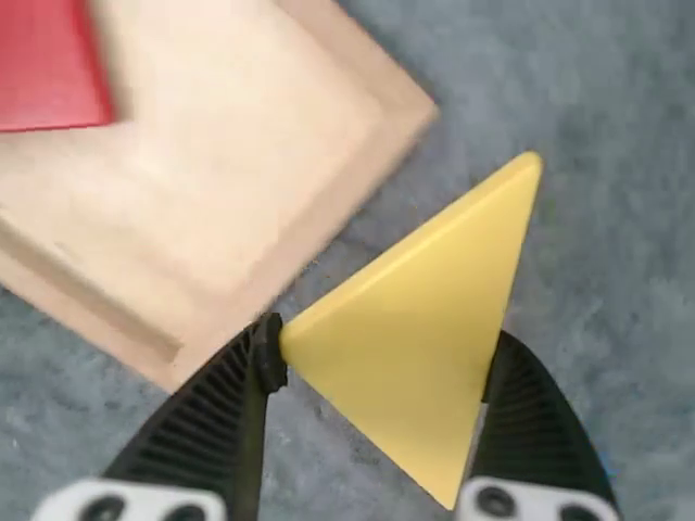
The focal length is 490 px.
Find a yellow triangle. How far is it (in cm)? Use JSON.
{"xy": [396, 344], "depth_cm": 12.3}
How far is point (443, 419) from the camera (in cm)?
13.2
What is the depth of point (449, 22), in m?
0.151
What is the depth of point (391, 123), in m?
0.156
